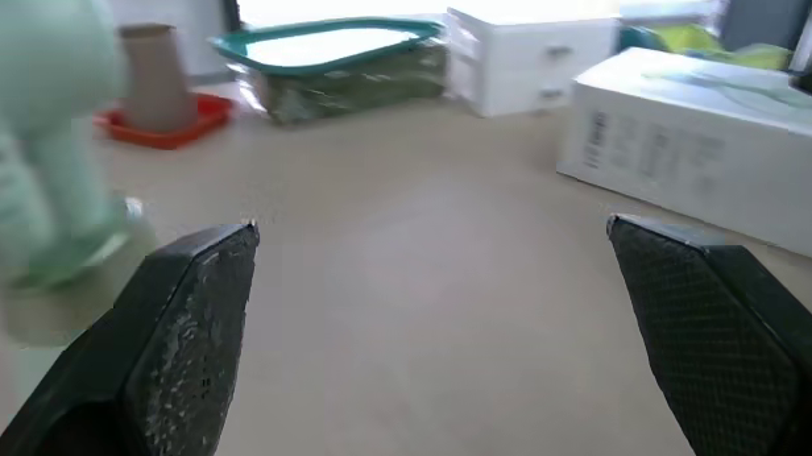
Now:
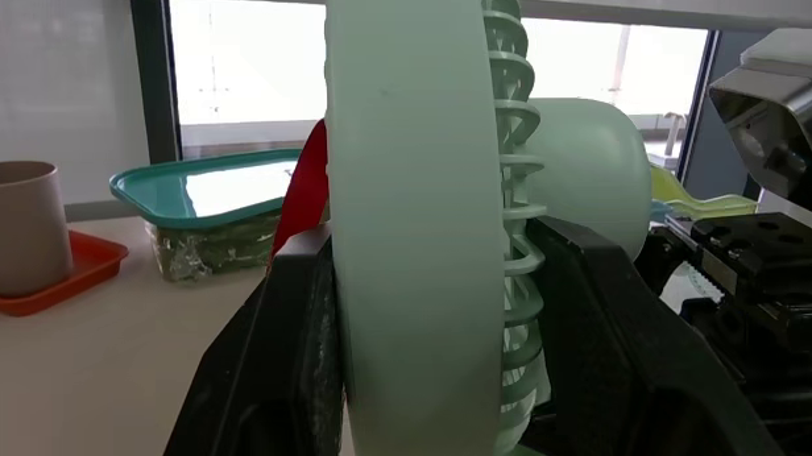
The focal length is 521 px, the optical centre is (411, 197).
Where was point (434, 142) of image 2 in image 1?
out of view
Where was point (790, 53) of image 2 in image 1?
out of view
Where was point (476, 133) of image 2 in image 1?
out of view
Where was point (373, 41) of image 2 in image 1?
out of view
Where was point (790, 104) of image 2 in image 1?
out of view
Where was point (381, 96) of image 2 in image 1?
out of view
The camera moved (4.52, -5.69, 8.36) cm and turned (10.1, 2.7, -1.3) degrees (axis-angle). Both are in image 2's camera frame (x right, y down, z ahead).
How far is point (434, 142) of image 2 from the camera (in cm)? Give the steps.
In image 1: out of view, so can't triangulate
Estimated depth ≈ 7.2 cm
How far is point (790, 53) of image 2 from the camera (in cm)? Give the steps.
In image 1: out of view, so can't triangulate
Estimated depth ≈ 13.0 cm
